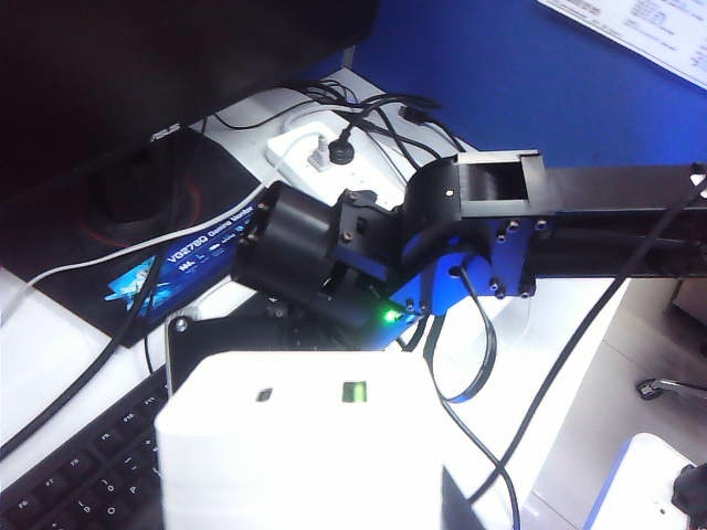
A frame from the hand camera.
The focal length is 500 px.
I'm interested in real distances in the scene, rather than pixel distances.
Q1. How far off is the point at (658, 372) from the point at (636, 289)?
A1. 14 in

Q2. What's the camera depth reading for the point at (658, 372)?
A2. 67 in

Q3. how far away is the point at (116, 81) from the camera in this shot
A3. 14 in

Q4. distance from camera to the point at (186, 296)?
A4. 20 in

